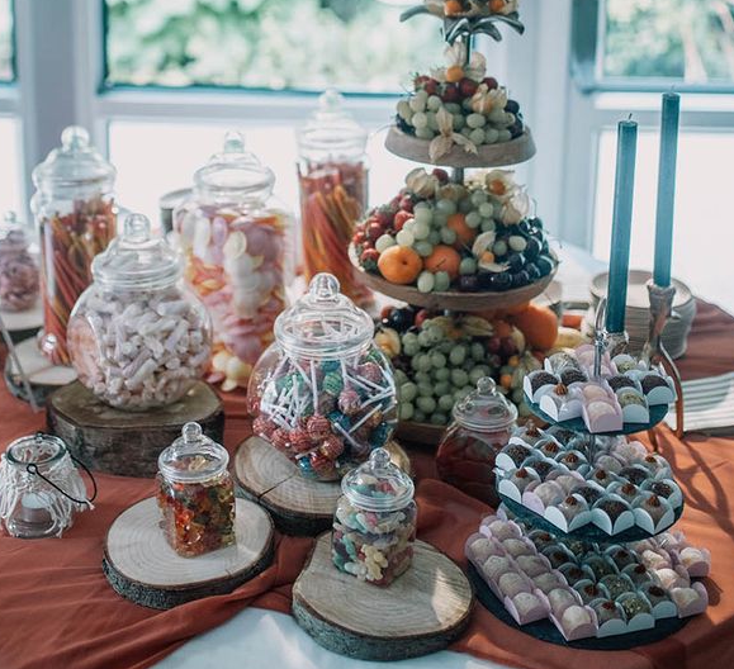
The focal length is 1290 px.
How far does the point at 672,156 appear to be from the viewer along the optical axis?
1.87m

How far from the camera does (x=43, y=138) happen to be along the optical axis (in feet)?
13.4

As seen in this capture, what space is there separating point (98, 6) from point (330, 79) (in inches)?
45.4

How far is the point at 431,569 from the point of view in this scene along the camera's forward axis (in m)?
1.66

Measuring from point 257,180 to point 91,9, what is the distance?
77.9 inches

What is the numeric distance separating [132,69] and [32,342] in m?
2.81

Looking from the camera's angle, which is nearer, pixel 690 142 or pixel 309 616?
pixel 309 616

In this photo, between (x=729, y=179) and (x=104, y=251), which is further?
(x=729, y=179)

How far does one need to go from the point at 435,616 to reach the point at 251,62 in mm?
3929

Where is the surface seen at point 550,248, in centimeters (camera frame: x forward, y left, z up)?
(215, -30, 14)

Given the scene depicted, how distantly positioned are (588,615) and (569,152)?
277 cm

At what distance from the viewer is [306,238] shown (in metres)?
2.47

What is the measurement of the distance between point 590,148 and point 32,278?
85.7 inches

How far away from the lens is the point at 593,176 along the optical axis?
417 cm

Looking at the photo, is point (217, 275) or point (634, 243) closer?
point (217, 275)

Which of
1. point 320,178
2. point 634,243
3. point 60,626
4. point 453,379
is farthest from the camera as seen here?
point 634,243

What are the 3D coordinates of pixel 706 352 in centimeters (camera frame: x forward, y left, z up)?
(243, -63, -3)

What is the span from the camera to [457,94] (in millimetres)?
2025

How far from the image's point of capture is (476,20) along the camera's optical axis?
2.04m

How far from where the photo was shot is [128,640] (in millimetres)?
1511

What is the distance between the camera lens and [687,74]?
13.9 feet

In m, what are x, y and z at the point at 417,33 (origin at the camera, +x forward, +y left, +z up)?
(4.82, -0.19, 1.12)

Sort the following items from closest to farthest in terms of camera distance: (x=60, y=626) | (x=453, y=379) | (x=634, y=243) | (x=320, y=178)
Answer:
(x=60, y=626), (x=453, y=379), (x=320, y=178), (x=634, y=243)
